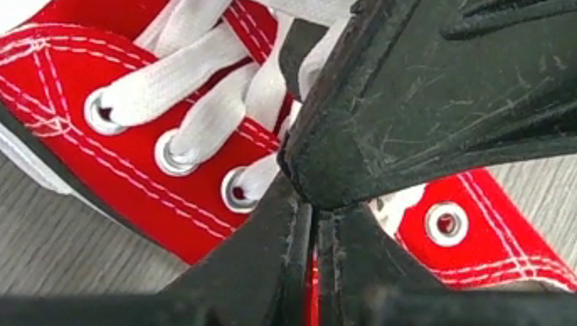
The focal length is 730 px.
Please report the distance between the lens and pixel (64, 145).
It's 151 mm away.
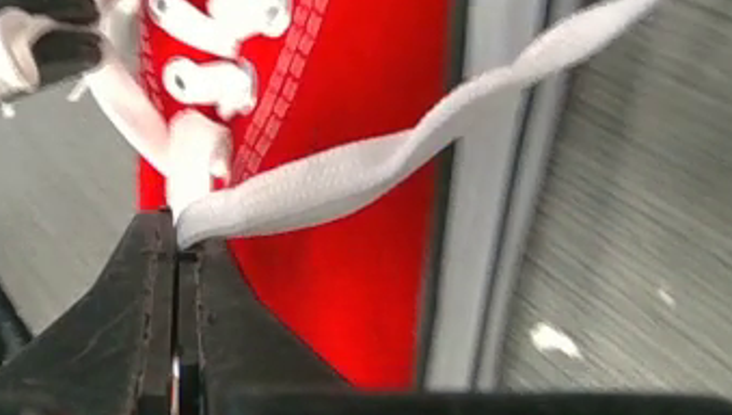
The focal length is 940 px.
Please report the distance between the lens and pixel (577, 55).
It's 162 mm away.
